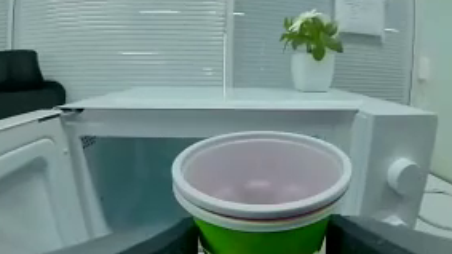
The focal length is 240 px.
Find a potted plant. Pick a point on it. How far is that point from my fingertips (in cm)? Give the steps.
Where the fingertips would meet: at (278, 211), depth: about 11.0 cm
Potted plant: at (312, 32), depth: about 40.4 cm
Ahead = object depth - fingertip depth = 40.4 - 11.0 = 29.4 cm
Right of the fingertips: about 7.9 cm
Down from the fingertips: about -17.1 cm
Distance = sqrt(ahead^2 + right^2 + down^2) = sqrt(29.4^2 + 7.9^2 + (-17.1)^2) = 34.9 cm
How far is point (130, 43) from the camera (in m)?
1.034
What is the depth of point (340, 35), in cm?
126.8
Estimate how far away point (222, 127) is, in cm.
25.9
